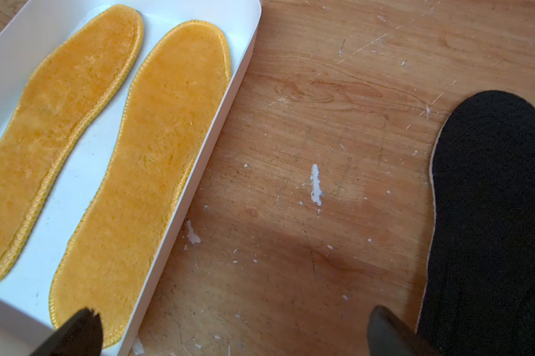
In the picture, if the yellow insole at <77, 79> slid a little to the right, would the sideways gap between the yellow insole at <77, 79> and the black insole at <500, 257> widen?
no
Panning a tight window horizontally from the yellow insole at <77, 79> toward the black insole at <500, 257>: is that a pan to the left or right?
right
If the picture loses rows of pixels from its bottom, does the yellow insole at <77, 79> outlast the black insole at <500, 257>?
yes
